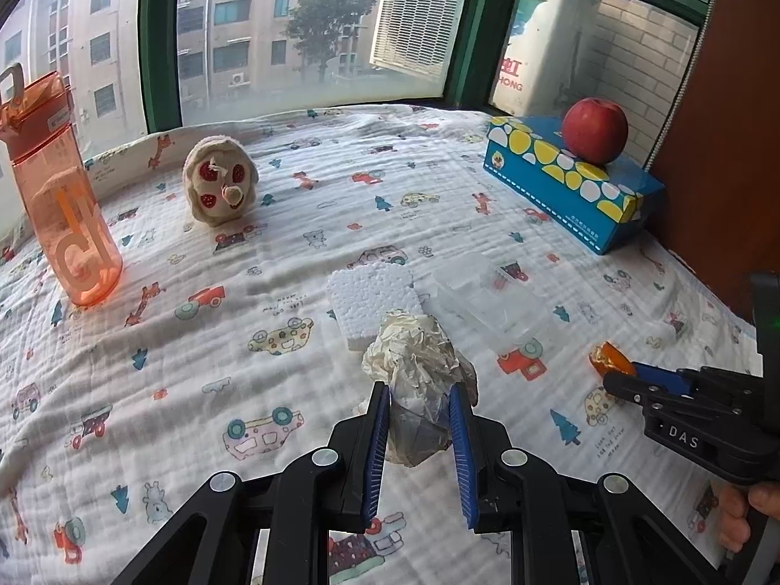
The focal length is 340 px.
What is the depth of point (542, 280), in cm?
31.3
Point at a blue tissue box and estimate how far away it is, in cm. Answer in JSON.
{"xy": [572, 186], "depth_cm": 34.7}
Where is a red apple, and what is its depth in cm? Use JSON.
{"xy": [594, 131], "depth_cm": 31.0}
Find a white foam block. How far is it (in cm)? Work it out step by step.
Location: (372, 299)
Edge pixels: (335, 317), (413, 286)
Size in the image = sqrt((413 - 335)^2 + (317 - 286)^2) = 84 px
True size ≈ 6.0 cm
Distance from the camera = focal length * true size / size in the image = 340 * 6.0 / 84 = 24.3 cm
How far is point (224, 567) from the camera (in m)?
0.042
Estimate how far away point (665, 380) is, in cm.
20.0
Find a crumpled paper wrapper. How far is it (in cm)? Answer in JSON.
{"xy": [413, 359], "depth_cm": 12.8}
